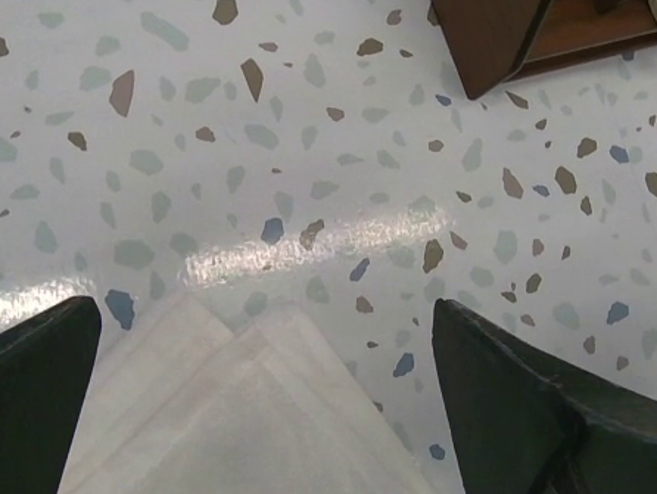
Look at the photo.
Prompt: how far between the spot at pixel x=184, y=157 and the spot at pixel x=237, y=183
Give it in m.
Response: ~0.032 m

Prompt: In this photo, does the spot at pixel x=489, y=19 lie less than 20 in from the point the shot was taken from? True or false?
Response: true

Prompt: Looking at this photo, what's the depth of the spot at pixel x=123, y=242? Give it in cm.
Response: Approximately 29.2 cm.

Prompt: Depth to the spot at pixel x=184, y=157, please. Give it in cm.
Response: Roughly 30.9 cm from the viewpoint.

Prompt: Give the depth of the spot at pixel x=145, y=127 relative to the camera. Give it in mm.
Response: Roughly 305 mm from the viewpoint.

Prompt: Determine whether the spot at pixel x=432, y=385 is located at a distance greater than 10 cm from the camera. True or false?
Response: true

